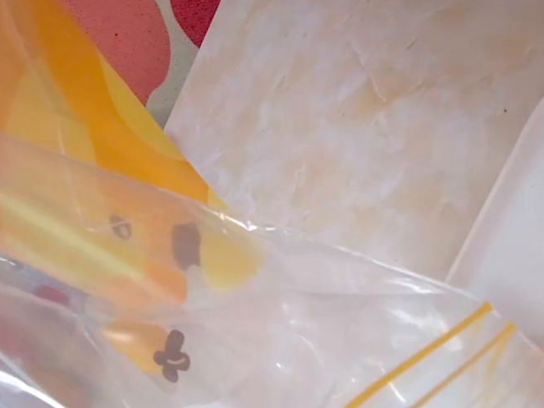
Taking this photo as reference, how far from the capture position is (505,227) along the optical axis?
0.252 m

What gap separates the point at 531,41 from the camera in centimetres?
28.1

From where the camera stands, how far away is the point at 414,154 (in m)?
0.311

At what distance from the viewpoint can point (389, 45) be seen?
1.177 feet

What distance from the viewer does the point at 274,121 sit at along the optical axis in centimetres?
42.5

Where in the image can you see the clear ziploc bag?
(102, 336)

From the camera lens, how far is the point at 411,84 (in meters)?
0.331

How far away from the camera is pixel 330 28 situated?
412mm

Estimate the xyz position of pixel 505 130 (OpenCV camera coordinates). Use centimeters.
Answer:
(11.4, -3.1, 27.3)

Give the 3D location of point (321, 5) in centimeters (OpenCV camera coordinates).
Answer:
(3.7, -13.0, 43.0)

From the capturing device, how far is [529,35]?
0.929 feet
